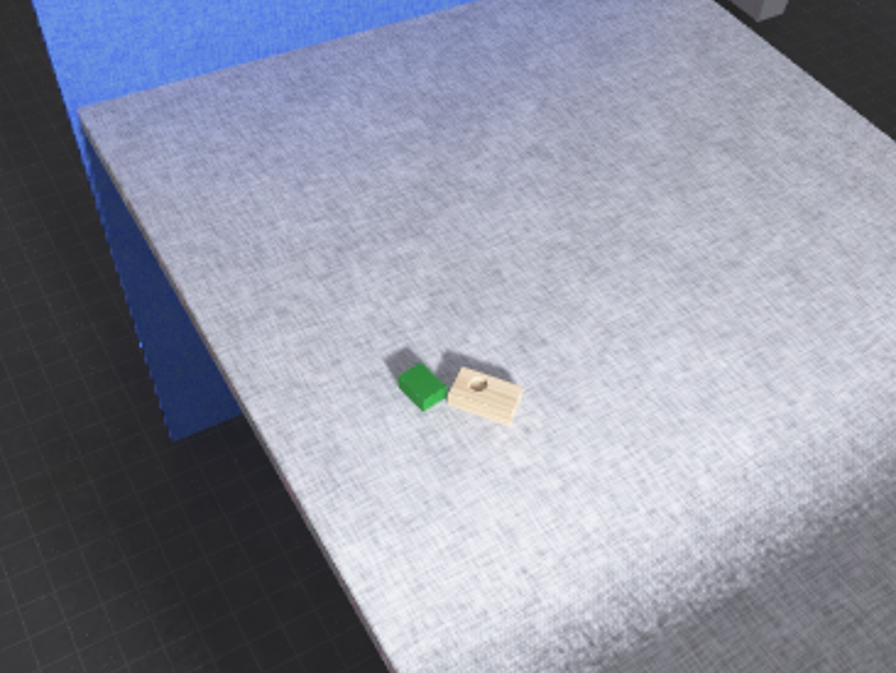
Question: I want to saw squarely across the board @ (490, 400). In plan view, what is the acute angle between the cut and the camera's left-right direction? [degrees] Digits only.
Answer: 72

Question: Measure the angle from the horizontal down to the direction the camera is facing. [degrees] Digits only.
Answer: 49

